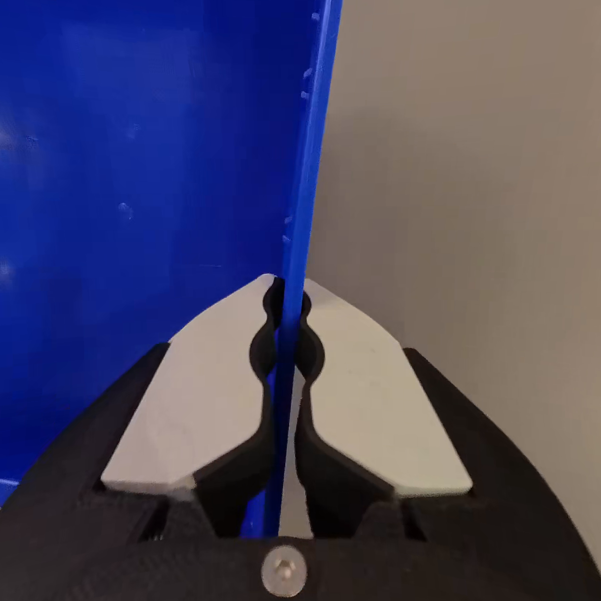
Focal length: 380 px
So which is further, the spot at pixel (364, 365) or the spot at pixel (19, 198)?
spot at pixel (19, 198)

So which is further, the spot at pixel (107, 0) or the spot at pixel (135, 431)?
spot at pixel (107, 0)

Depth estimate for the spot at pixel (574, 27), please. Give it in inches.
9.1

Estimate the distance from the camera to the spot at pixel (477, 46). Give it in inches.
9.5

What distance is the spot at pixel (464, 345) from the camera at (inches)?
8.6

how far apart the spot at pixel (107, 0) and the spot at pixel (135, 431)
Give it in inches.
8.8

